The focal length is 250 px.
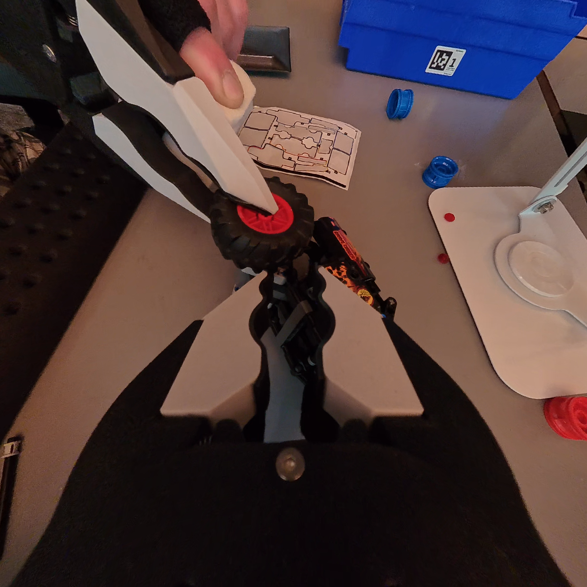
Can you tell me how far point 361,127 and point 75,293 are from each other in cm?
36.4

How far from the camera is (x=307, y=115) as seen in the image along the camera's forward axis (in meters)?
0.318

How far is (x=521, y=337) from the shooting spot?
219mm

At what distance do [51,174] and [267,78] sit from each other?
0.971 feet

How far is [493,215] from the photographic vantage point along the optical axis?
0.275 metres

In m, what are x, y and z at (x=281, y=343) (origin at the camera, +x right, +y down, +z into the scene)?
(-0.009, 0.036, 0.178)

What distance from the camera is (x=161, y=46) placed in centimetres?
9.7

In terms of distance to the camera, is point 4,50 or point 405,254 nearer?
point 4,50

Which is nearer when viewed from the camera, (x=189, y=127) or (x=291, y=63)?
(x=189, y=127)

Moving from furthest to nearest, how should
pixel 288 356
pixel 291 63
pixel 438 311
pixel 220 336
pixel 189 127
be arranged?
pixel 291 63 > pixel 438 311 > pixel 288 356 > pixel 189 127 > pixel 220 336

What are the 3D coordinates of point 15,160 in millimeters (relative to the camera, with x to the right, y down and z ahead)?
(-360, -172, 318)

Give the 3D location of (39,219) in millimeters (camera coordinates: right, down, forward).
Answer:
(-211, -62, 205)

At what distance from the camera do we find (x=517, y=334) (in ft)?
0.721

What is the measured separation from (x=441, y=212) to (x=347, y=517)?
30.3 cm

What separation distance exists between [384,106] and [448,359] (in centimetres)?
34.6

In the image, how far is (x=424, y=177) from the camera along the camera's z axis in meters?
0.289

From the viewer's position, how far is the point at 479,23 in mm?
305

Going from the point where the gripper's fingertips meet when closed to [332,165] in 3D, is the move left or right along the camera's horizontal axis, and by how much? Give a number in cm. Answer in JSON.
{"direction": "right", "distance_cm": 4.4}

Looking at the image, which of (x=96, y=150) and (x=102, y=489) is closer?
(x=102, y=489)

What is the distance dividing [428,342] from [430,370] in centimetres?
15.9

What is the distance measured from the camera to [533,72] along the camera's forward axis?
1.120ft

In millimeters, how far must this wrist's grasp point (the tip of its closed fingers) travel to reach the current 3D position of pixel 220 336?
78

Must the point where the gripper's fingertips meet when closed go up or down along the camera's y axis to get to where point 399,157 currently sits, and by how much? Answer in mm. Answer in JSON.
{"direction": "up", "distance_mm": 154}

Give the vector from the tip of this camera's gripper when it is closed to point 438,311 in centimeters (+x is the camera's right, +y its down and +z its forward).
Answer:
(13.3, 3.2, 7.3)

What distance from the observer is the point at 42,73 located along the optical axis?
0.120 meters

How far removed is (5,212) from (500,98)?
2.057 feet

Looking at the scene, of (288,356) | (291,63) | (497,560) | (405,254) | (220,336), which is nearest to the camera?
(497,560)
